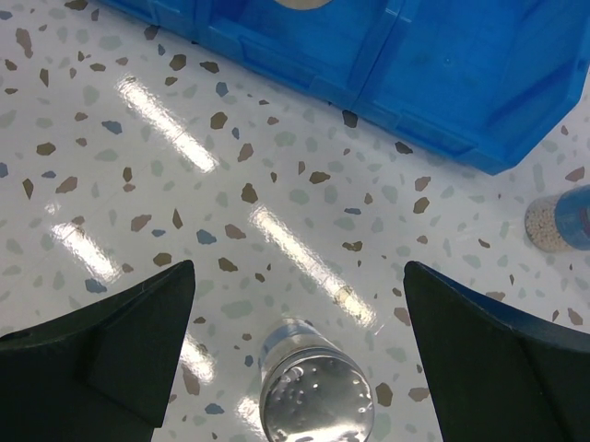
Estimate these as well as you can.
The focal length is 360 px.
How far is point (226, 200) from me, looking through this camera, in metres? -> Somewhere near 0.338 metres.
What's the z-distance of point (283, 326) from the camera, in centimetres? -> About 31.1 centimetres.
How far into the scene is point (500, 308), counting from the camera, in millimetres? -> Maybe 93 millimetres.
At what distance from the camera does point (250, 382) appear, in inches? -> 12.5 inches.
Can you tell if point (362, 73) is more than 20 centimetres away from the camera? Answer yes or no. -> Yes.
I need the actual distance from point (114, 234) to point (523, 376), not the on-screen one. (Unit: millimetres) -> 329 millimetres
